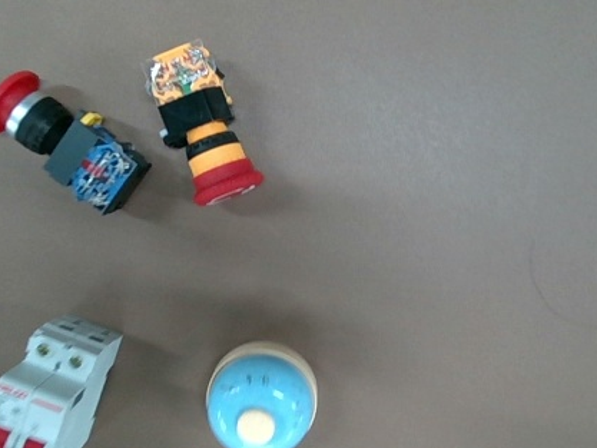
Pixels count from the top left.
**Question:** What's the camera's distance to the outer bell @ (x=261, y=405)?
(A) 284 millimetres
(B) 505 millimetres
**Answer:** A

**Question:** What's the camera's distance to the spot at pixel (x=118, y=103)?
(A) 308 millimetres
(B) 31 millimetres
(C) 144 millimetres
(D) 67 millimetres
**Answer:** A

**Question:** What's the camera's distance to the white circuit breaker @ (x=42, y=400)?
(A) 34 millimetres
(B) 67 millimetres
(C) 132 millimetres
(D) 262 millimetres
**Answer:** D

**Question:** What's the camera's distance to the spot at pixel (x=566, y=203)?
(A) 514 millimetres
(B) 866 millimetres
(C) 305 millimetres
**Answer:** C

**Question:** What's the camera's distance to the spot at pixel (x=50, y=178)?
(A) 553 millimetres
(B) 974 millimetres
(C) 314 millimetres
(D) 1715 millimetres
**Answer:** C

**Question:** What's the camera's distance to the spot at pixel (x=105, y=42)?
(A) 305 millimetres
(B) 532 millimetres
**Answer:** A

